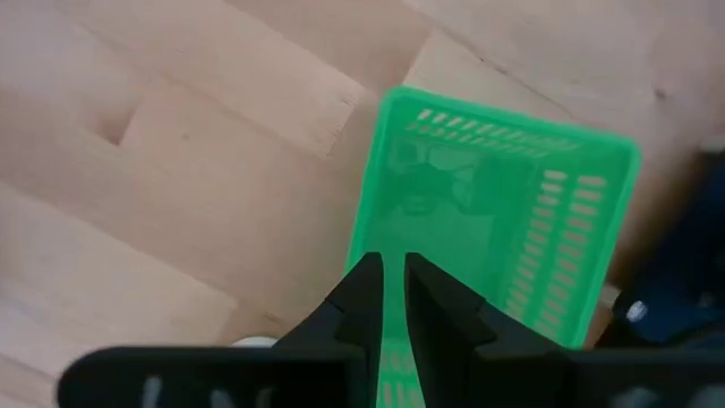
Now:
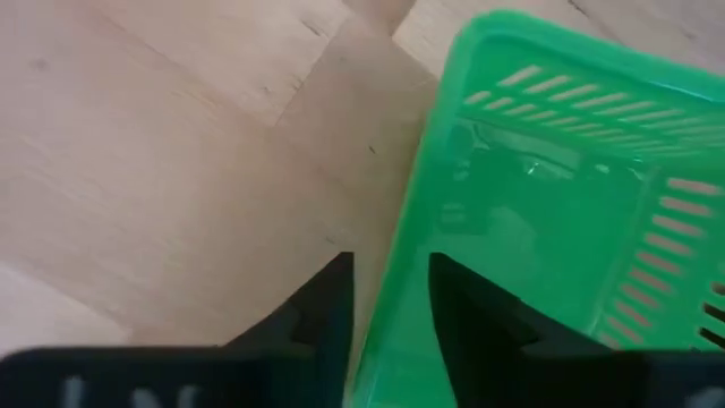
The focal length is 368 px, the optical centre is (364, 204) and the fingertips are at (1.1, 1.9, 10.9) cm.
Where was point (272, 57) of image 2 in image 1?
[321, 119]
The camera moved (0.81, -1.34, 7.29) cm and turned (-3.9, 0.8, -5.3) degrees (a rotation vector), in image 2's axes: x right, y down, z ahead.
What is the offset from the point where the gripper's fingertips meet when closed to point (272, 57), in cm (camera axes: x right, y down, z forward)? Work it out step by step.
In image 1: (321, 119)
Lens distortion: small
Corrected for the turn = (321, 119) rotated by (3.9, -0.8, 5.3) degrees = (324, 88)
Disparity in x = 324 - 272 = 52 px
Pixels from centre = 324 - 364 = -40 px
Depth = (focal length * move right - pixels from centre * move ahead) / disparity = (368 * 0.81 - (-40) * 7.29) / 52 = (298.08 - (-291.6)) / 52 = 589.68 / 52 = 11.3 cm
Right of the camera = (x - centre x) * depth / focal length = (272 - 364) * 11.3 / 368 = -2.8 cm
Down from the camera = (y - centre y) * depth / focal length = (57 - 204) * 11.3 / 368 = -4.5 cm
Offset = (right, down, depth) - fingertips = (-2.8, -4.5, 11.3) - (1.1, 1.9, 10.9) = (-3.9, -6.4, 0.4) cm
Would the fingertips close on that exact spot? no
